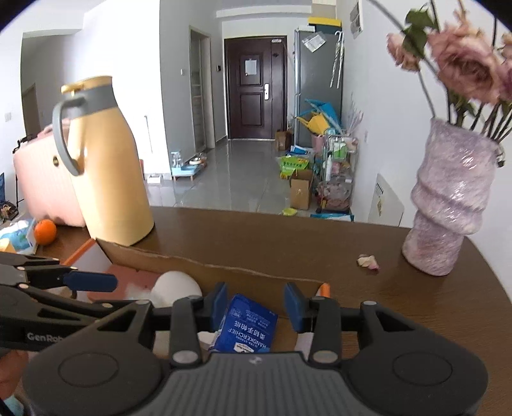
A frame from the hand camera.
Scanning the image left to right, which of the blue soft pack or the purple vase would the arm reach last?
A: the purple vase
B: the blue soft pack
A: the purple vase
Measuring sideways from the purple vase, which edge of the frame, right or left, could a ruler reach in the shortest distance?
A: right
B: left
A: right
